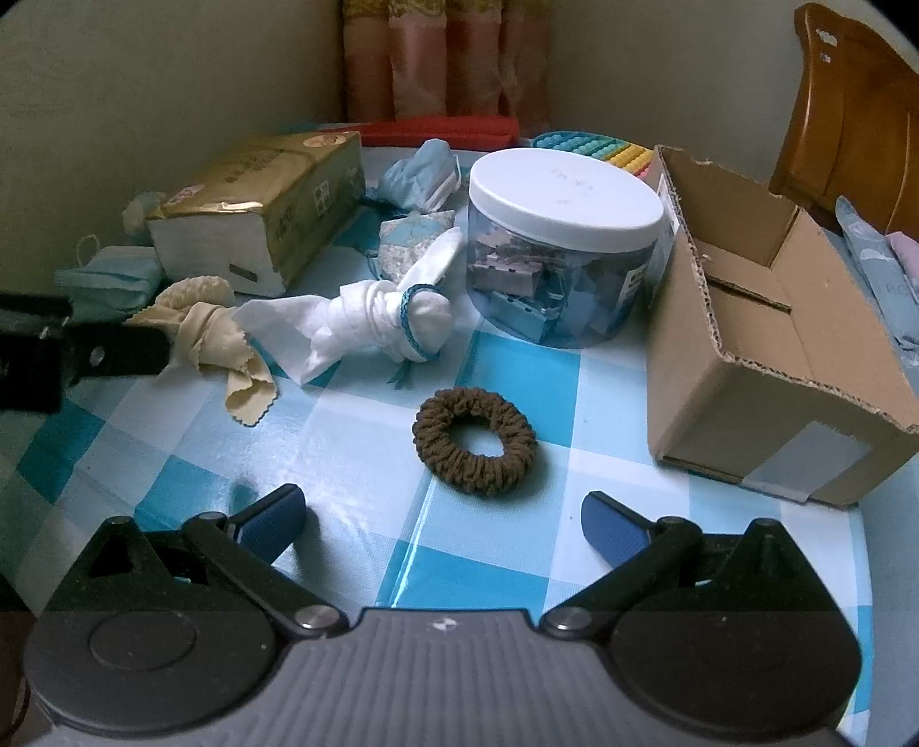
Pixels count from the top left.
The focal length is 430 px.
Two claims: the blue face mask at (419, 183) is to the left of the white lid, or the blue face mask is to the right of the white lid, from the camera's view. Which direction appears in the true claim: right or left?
Left

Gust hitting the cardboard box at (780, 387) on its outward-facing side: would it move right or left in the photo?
Left

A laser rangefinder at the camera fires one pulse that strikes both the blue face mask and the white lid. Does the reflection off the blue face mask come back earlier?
No

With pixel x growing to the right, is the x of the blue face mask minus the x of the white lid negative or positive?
Negative

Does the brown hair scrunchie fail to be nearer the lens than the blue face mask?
No

